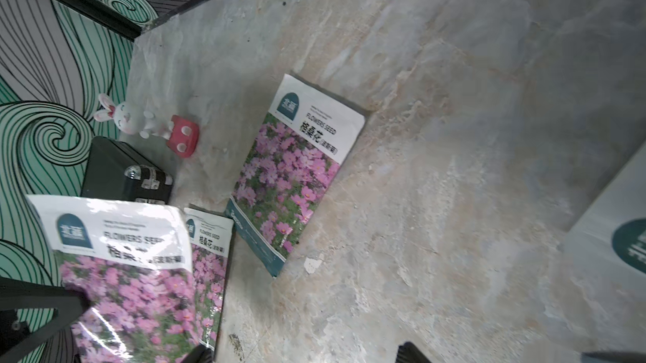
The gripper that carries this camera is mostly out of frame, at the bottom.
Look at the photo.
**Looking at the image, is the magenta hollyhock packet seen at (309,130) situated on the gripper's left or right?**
right

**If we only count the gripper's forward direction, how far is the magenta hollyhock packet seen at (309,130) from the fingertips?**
20.3 centimeters

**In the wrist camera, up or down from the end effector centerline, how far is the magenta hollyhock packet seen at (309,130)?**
up: 3.9 centimeters

